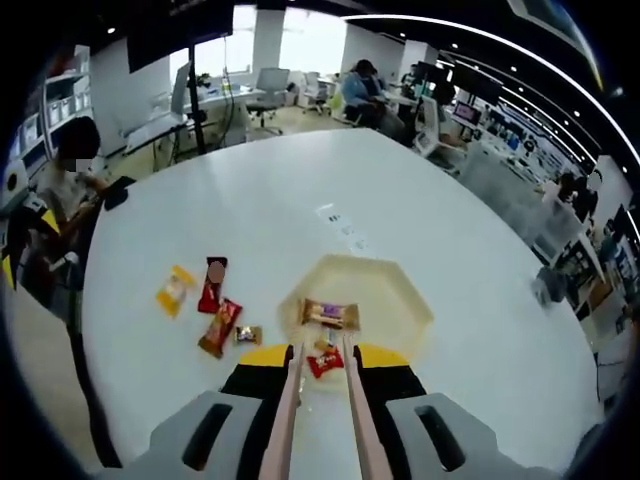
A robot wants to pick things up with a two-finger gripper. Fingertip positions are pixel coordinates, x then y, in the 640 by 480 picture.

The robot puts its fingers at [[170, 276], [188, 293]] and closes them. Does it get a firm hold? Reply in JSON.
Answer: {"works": true}

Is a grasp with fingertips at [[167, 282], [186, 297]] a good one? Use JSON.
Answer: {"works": true}

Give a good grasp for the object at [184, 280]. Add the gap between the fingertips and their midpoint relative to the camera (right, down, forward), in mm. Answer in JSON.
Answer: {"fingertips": [[170, 270], [198, 291]], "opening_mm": 78, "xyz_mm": [-229, 55, 287]}

